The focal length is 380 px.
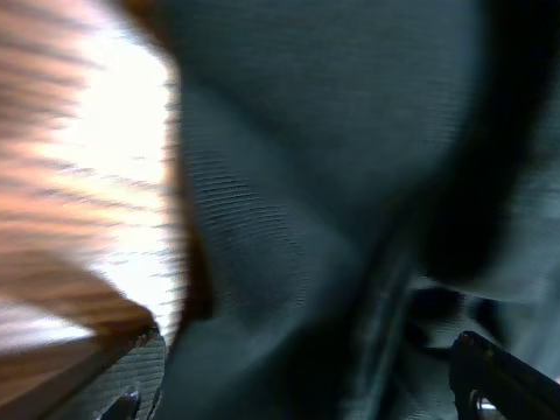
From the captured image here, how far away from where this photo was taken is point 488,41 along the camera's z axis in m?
0.11

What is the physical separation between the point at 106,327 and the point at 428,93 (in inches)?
4.03

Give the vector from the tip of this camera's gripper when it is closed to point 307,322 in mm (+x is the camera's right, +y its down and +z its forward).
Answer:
(3, 1, 24)

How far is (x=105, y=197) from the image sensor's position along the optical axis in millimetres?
77

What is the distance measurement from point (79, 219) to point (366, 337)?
94 mm

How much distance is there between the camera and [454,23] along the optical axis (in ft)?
0.32

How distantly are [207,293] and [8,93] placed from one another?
0.06 meters

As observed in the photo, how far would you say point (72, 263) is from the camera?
78mm

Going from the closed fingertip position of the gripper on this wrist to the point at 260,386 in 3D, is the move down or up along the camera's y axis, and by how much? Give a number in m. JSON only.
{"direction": "down", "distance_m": 0.022}

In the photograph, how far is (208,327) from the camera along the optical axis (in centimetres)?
10.2

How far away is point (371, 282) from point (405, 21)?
0.253ft

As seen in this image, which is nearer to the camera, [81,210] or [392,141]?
[81,210]

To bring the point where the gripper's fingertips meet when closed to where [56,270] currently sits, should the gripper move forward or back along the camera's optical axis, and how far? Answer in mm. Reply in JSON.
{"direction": "back", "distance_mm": 18}

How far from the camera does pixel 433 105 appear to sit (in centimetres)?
10.8

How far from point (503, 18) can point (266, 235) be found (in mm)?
91

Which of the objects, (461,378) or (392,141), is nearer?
(461,378)

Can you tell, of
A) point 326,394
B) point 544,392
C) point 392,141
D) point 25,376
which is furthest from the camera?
point 326,394

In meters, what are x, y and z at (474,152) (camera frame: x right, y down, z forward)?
(0.066, -0.020, 0.124)

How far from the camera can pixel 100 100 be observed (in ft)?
0.23

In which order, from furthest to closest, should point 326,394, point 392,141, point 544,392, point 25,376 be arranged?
1. point 326,394
2. point 392,141
3. point 25,376
4. point 544,392

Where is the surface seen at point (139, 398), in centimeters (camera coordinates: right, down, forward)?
(-3.2, 4.3, 8.8)

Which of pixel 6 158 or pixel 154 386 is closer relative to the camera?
pixel 6 158

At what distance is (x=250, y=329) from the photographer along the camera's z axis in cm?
10.8

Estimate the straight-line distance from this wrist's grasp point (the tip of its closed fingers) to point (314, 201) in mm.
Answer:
38

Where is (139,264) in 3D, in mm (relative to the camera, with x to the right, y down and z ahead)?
(-31, 12, 85)

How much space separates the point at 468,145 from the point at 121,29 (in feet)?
0.35

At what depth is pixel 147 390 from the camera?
0.09 m
